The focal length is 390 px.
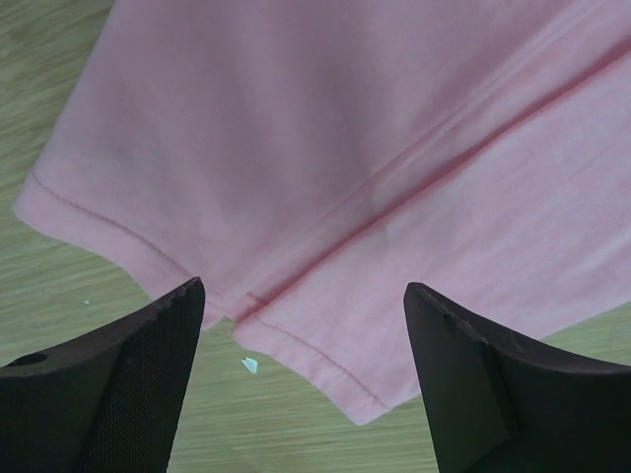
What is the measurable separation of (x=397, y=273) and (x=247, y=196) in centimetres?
7.7

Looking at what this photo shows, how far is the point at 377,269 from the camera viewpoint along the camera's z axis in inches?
7.06

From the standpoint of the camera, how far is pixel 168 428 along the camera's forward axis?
0.353 ft

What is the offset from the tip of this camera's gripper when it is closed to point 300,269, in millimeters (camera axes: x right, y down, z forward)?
(-4, -4, 33)

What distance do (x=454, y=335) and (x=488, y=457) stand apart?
28 millimetres

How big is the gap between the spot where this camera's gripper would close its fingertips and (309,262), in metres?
0.031

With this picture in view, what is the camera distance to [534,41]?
11.6cm

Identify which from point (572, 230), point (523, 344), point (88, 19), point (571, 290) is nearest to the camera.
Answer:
point (523, 344)

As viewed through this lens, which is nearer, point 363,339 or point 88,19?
point 88,19

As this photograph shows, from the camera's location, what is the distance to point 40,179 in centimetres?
15.9

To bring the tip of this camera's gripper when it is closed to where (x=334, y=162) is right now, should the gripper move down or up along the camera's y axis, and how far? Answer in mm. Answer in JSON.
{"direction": "up", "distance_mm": 47}

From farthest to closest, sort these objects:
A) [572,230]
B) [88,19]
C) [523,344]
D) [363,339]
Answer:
[363,339]
[572,230]
[88,19]
[523,344]

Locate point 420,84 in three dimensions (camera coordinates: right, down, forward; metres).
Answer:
(0.034, -0.051, 0.126)

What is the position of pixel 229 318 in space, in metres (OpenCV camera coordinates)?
(-0.047, 0.043, 0.209)

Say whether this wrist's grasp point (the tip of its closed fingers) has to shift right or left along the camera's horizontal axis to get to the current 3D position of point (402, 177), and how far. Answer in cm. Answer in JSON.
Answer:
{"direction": "right", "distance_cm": 3.6}

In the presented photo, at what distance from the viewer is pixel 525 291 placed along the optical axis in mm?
181

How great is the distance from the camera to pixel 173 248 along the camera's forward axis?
0.180 metres

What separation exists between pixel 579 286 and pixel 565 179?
6.3 centimetres

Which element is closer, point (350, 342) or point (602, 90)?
point (602, 90)

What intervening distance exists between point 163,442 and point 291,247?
0.303 ft

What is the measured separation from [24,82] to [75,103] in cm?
1.7

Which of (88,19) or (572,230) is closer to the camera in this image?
(88,19)

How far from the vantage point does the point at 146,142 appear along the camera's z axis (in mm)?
146

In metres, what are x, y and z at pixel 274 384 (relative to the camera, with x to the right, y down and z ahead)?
(-0.027, 0.094, 0.248)

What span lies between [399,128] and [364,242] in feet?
0.176

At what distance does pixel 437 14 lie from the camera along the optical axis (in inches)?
4.47

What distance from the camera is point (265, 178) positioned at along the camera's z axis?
15.3cm
